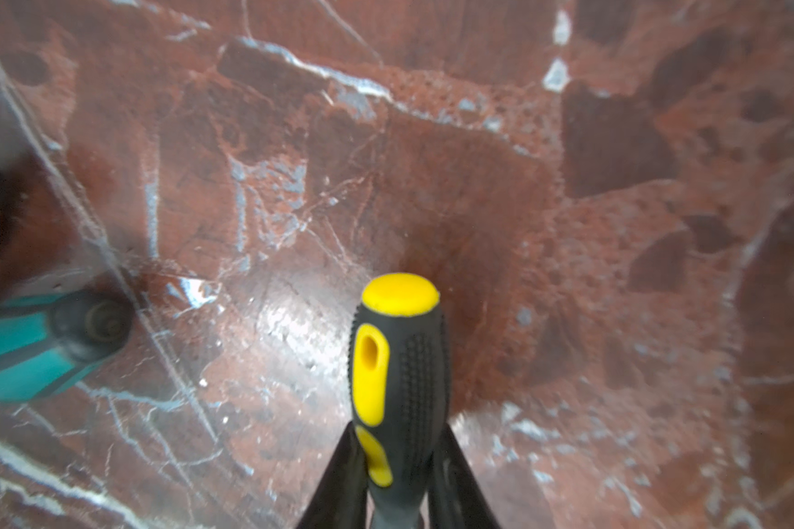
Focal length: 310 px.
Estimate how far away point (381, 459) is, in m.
0.07
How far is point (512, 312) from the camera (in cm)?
8.9
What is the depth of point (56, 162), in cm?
9.8
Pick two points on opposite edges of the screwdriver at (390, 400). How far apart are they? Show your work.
Real size ≈ 2.3 cm
Edges: (351, 400), (449, 400)
Apparent size = 449 - 351 = 98 px
